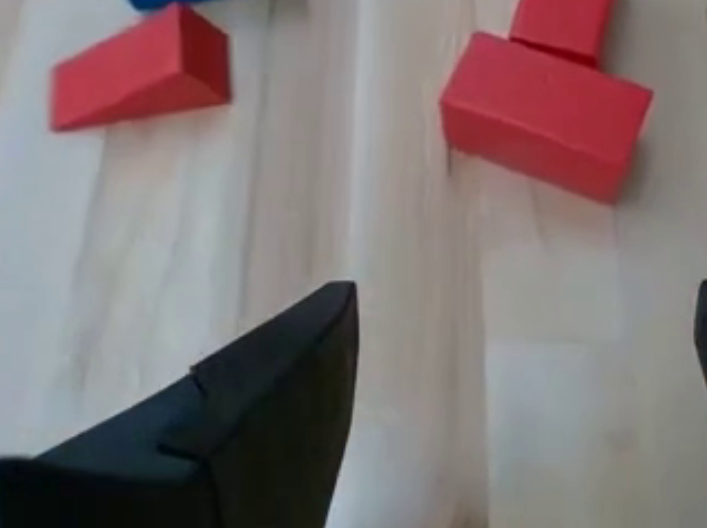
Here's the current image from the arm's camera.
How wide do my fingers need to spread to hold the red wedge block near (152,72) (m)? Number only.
0.030

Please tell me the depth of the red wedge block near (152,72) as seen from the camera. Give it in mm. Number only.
240

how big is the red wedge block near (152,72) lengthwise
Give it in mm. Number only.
64

